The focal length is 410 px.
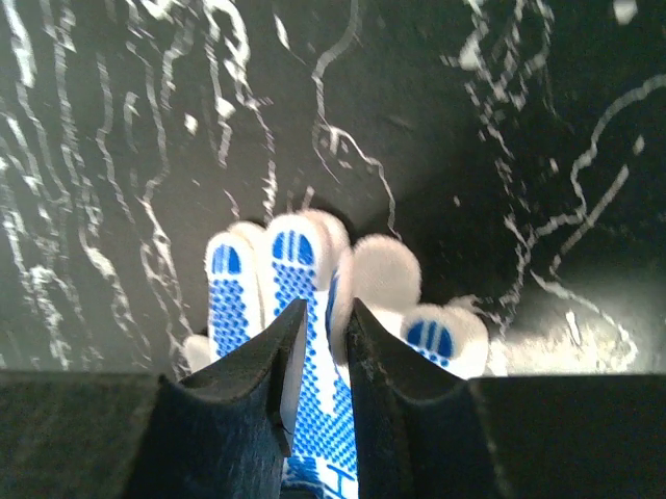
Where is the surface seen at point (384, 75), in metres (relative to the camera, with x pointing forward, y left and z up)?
(0.133, -0.017, 0.058)

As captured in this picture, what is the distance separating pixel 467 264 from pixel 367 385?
82mm

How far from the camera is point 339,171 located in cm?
15.2

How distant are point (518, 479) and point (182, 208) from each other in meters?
0.194

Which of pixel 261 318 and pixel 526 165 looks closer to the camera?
pixel 526 165

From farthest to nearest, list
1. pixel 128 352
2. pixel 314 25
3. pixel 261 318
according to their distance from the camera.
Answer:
1. pixel 128 352
2. pixel 261 318
3. pixel 314 25

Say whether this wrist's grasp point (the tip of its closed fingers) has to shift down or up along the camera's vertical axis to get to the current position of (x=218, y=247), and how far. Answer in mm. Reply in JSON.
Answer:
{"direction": "up", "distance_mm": 22}

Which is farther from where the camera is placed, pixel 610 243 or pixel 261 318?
pixel 261 318

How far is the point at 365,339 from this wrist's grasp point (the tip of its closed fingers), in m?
0.049

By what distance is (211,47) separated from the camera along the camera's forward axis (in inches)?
6.32

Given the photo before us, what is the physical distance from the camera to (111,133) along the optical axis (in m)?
0.205

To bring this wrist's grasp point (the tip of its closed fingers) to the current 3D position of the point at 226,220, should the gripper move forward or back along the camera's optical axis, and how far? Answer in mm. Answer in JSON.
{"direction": "forward", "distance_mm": 38}

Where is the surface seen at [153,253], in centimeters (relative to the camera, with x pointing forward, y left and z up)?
(22.0, 9.7, 0.0)

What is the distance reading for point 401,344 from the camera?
9.8 cm

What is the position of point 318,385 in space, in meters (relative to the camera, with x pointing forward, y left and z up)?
(0.173, 0.006, -0.056)

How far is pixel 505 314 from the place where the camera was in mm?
139

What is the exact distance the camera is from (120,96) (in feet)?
0.635

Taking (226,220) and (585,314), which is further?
(226,220)

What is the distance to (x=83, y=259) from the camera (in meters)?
0.255

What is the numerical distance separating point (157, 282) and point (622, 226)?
0.699ft

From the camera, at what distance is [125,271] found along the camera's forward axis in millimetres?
237

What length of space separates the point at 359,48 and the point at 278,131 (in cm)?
4.4

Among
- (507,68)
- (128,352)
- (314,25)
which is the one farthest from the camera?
(128,352)

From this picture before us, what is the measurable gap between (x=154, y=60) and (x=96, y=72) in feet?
0.138

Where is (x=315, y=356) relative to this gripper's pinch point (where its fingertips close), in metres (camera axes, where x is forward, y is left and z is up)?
(0.019, 0.005, -0.022)

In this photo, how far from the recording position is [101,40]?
0.188 meters

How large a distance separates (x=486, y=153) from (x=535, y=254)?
35 mm
